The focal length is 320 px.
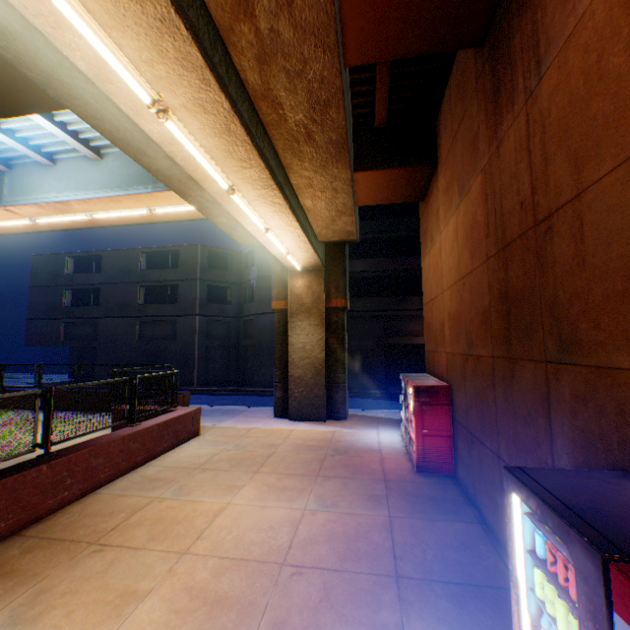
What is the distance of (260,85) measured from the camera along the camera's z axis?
464cm

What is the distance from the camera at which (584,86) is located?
271 cm

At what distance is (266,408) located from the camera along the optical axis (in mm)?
16156

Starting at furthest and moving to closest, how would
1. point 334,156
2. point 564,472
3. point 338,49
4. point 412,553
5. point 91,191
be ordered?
point 91,191, point 334,156, point 412,553, point 338,49, point 564,472

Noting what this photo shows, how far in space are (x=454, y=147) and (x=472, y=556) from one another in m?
7.32

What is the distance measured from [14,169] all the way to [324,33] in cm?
1228

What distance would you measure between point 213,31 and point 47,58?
240 centimetres

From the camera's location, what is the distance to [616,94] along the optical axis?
7.75 ft

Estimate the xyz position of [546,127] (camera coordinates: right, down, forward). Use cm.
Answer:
(241, -195, 327)

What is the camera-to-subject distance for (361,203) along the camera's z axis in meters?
10.4

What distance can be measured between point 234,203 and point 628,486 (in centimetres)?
732

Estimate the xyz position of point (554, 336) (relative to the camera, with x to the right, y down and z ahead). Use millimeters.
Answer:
(2449, 216, 3219)

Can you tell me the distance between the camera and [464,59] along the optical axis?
586 cm

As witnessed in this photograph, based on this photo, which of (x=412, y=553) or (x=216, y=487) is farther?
(x=216, y=487)

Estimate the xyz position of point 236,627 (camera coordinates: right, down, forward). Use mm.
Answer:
(-836, 3339, 3365)

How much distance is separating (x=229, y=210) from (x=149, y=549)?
6589 mm

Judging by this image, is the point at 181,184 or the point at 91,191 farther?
the point at 91,191

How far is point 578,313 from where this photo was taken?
285 cm

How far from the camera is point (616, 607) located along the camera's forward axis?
53.4 inches

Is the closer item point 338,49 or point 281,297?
point 338,49

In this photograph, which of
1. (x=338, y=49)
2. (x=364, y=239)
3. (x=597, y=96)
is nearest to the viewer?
(x=597, y=96)

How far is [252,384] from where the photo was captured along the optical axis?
25.9m

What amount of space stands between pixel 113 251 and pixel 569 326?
32617 millimetres
